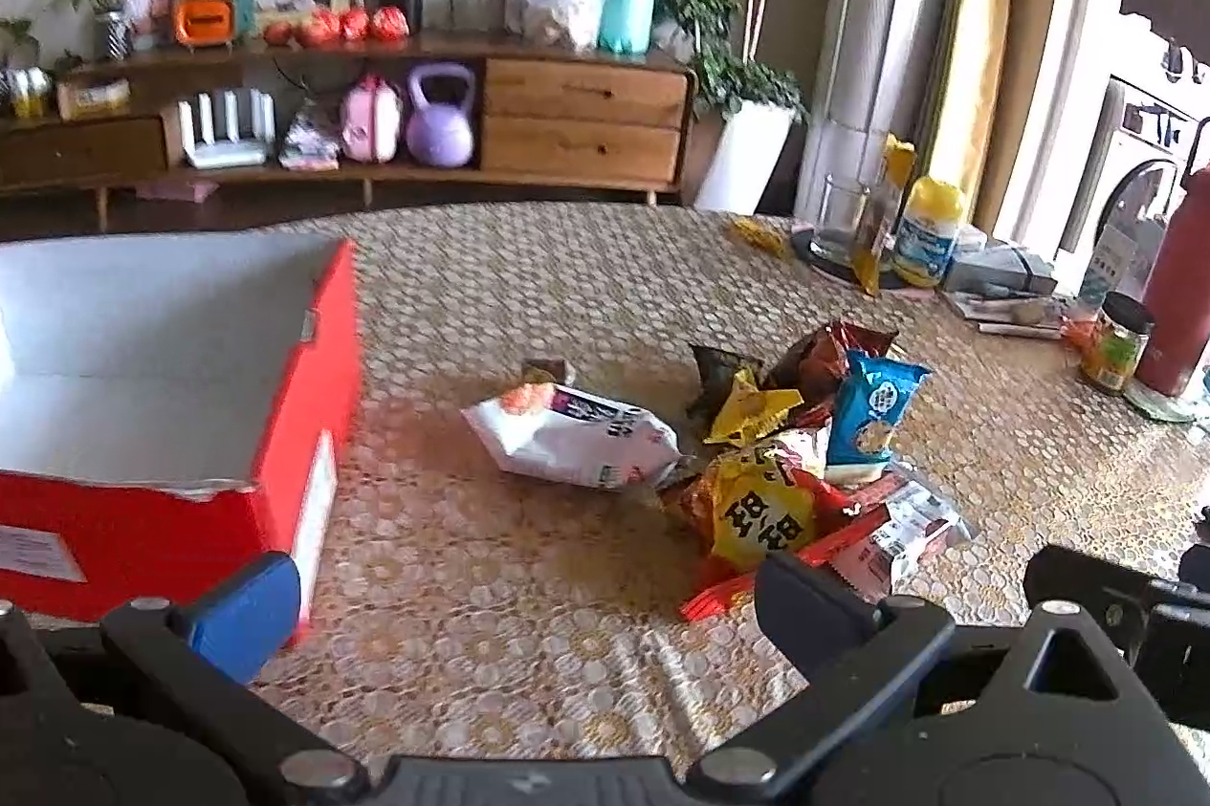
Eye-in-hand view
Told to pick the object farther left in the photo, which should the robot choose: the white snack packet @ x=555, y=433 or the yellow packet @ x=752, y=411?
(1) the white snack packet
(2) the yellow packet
1
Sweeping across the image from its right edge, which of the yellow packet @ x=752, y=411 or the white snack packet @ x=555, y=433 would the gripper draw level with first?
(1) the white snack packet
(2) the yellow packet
2
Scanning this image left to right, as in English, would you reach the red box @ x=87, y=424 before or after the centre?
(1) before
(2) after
1
